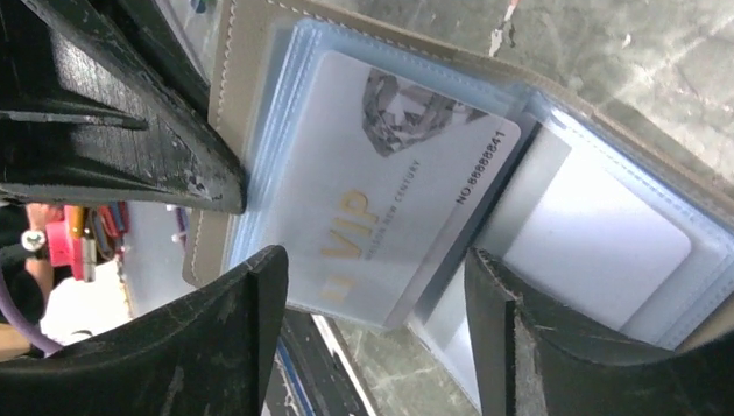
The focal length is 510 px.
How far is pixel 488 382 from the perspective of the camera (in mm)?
111

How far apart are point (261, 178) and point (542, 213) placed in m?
0.077

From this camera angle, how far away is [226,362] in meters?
0.100

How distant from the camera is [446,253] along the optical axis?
0.151m

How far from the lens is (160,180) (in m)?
0.153

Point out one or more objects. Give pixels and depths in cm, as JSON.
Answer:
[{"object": "credit card", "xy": [381, 185], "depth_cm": 13.9}]

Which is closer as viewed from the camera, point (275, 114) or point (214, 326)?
point (214, 326)

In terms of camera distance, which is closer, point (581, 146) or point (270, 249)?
point (581, 146)

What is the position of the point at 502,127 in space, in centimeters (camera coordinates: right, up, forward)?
(3.5, 2.0, 12.7)

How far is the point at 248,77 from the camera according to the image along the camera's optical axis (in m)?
0.132

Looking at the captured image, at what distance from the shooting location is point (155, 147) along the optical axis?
14.9 centimetres

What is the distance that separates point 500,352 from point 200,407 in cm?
5.5

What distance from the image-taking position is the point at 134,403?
0.066m

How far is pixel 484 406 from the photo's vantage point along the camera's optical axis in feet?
0.381

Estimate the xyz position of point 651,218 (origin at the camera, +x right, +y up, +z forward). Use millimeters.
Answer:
(64, -2, 110)

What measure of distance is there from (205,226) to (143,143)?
0.031m

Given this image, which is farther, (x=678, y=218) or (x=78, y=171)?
(x=78, y=171)

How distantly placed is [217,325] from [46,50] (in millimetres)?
106
